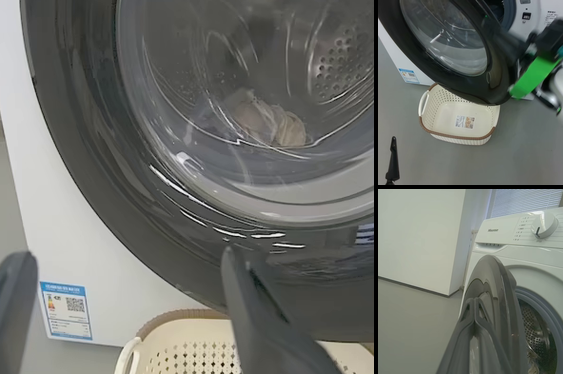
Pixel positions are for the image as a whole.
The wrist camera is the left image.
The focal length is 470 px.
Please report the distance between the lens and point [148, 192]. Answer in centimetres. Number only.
47.0
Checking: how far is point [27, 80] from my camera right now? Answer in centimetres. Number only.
45.3
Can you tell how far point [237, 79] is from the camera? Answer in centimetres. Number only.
46.3
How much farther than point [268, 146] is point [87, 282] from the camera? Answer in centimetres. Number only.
10.6
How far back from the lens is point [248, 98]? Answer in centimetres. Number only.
47.1
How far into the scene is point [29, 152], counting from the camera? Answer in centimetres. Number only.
50.0
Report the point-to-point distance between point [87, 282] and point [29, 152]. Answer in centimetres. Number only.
19.2
